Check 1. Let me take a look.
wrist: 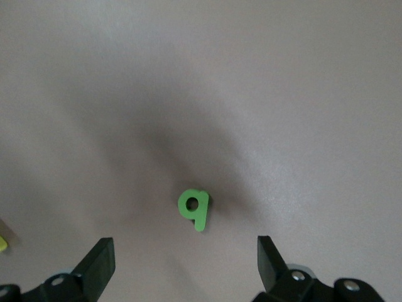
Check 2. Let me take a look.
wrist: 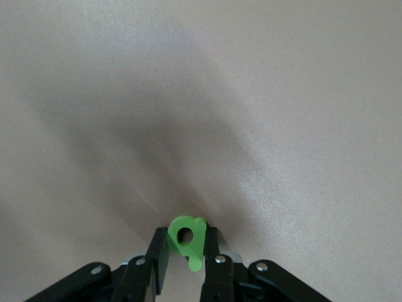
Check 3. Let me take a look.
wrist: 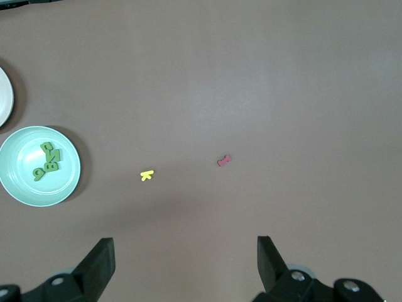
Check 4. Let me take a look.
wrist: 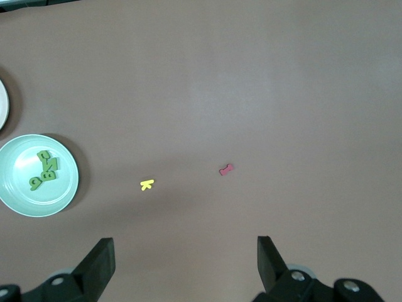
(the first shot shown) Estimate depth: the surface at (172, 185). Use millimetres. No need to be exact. 203 mm
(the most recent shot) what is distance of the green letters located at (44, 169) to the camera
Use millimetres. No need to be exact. 580 mm
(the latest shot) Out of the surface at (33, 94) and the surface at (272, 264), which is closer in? the surface at (272, 264)
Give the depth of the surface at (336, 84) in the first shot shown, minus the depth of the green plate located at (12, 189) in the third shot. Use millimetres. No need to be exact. -398 mm
